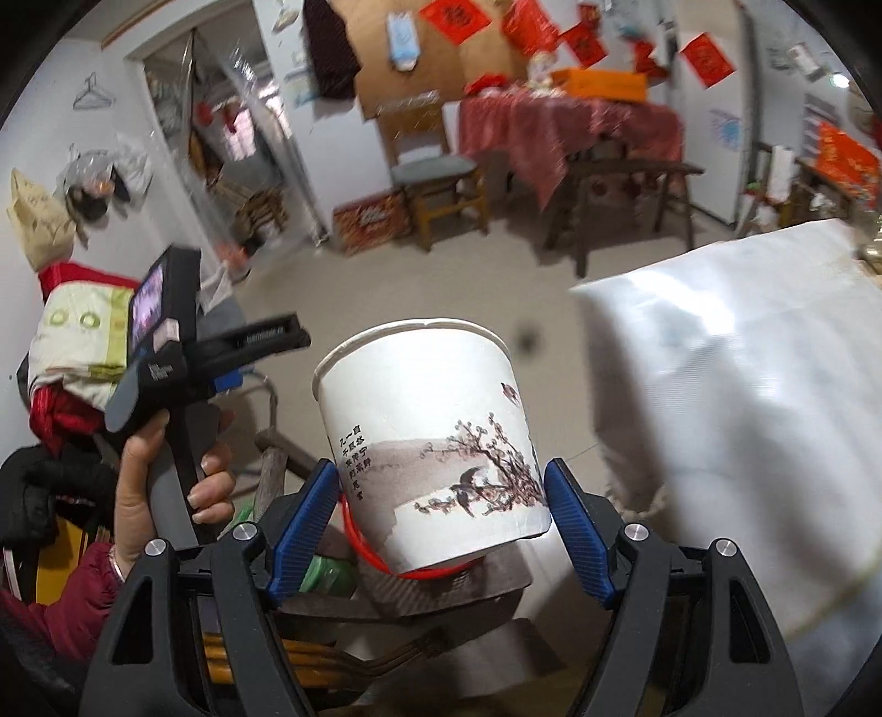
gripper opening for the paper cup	0.07 m
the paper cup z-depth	0.11 m
